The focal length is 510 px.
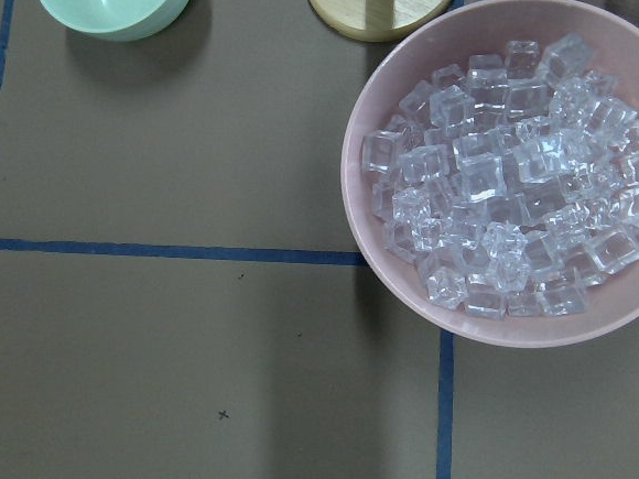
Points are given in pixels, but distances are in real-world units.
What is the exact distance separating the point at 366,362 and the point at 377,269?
0.116m

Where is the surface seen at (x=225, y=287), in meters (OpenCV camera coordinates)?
(-0.075, 0.039, 0.406)

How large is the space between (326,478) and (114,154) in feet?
1.025

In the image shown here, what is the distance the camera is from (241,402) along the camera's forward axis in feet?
1.295

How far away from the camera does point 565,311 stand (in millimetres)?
309

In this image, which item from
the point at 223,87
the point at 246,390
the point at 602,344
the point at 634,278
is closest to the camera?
the point at 634,278

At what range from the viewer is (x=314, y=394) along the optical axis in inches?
15.21

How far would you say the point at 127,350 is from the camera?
414 millimetres

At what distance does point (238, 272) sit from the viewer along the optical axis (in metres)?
0.406

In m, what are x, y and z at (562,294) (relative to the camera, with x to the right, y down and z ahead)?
(0.149, 0.034, 0.312)

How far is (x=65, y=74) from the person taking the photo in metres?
0.450

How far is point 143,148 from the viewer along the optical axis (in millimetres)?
430

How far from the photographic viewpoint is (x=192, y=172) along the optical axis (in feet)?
1.380

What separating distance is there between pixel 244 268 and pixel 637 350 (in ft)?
0.953

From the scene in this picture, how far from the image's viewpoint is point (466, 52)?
1.091ft

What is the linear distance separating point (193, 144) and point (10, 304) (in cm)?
20.8

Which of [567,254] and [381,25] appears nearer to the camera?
[567,254]

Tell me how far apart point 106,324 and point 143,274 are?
5.1cm

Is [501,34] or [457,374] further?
[457,374]

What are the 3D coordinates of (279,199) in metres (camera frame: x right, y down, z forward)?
(-0.032, -0.032, 0.406)

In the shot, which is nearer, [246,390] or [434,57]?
[434,57]

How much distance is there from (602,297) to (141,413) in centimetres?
34.3

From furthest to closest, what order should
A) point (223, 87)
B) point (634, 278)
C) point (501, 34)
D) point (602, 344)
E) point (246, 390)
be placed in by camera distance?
point (223, 87) → point (246, 390) → point (602, 344) → point (501, 34) → point (634, 278)
